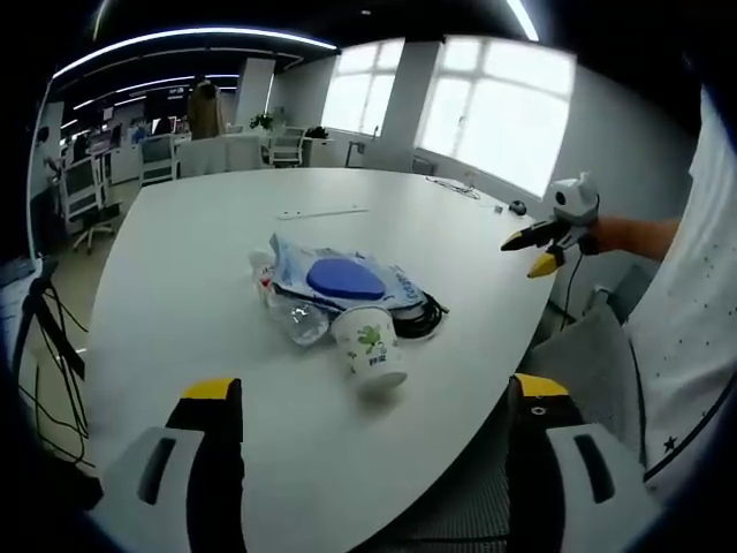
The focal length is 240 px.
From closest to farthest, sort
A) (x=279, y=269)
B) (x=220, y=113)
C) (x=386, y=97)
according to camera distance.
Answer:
(x=279, y=269)
(x=220, y=113)
(x=386, y=97)

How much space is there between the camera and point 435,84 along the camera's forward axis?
2325 mm

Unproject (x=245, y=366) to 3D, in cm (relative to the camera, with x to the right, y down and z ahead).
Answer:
(-14.5, 10.3, 23.0)

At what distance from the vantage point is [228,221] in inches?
19.43

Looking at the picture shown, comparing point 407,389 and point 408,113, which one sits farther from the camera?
point 408,113

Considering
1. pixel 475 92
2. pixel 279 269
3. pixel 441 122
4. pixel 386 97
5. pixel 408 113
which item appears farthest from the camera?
pixel 386 97

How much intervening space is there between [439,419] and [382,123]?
363.5 centimetres

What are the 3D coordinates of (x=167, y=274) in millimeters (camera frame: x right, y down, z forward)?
(-355, 1, 301)

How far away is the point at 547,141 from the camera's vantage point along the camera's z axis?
1.69 meters

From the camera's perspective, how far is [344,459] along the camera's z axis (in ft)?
0.58

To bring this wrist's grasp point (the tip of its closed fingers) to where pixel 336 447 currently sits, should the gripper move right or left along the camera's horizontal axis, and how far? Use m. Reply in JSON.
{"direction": "left", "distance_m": 0.034}

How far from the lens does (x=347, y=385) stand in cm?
24.8

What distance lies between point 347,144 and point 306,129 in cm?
67.2

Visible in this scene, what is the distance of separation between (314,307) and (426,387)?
163 millimetres

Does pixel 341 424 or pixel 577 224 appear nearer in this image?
pixel 341 424

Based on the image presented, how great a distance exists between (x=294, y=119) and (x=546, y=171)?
5.25 m

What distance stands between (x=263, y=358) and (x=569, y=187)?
1.605ft

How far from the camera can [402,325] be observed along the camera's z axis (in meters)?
0.33

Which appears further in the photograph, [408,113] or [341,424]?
[408,113]

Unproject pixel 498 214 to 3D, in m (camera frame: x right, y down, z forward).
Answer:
(0.707, -0.344, 1.250)

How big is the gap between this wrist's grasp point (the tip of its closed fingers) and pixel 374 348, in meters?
0.11

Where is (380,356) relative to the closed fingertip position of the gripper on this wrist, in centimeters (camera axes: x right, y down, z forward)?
(0.7, 2.9, 10.1)

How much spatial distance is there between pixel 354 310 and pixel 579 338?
343mm

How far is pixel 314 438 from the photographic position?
0.19 metres

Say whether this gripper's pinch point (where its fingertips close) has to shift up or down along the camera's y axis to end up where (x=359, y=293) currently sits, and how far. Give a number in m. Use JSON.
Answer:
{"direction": "up", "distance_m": 0.027}

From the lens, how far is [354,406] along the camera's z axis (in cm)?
22.7

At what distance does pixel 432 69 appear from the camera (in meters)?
2.21
